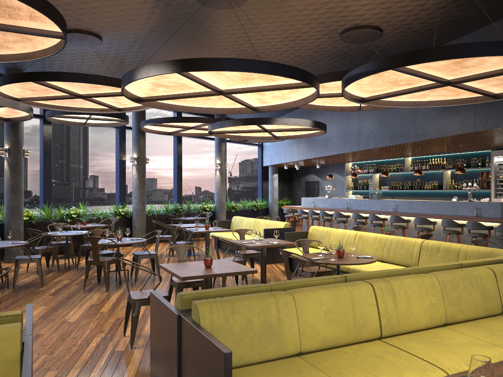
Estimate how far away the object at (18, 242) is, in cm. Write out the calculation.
Opposite edges: (9, 242), (25, 242)
True size ≈ 27.6 cm
Size in pixels = 25 - 9 = 16 px
Focal length ≈ 440 px
Depth = focal length · true size / size in pixels = 440 · 27.6 / 16 = 759.0 cm
